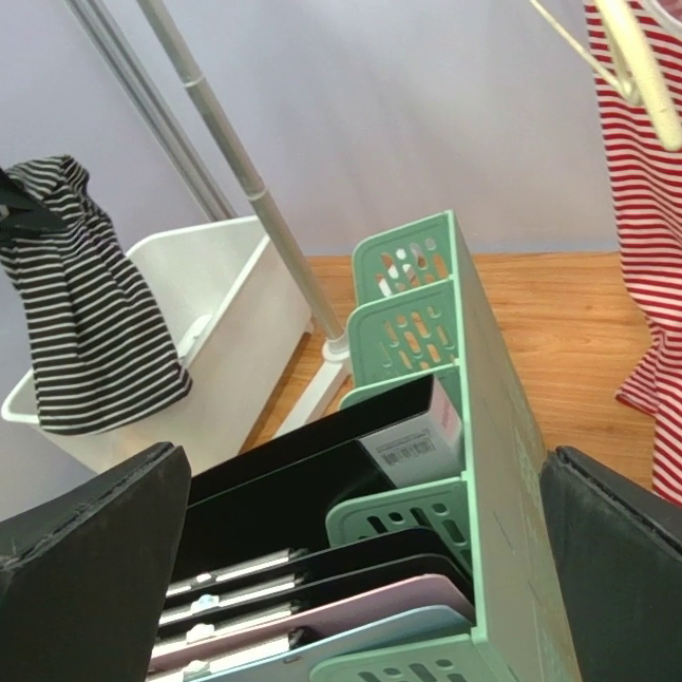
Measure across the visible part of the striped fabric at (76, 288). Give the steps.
Actual size ≈ 27.6 cm
Edge pixels: (34, 160), (122, 424)
Apparent size = sqrt((122 - 34)^2 + (424 - 160)^2) = 278 px
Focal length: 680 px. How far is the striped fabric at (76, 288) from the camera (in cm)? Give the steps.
Depth = focal length * actual size / apparent size = 680 * 27.6 / 278 = 67.5 cm
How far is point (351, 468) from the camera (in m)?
0.335
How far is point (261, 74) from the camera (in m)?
0.874
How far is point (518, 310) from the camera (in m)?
0.816
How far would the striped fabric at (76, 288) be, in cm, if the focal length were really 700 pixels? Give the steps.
Depth = focal length * actual size / apparent size = 700 * 27.6 / 278 = 69.5 cm
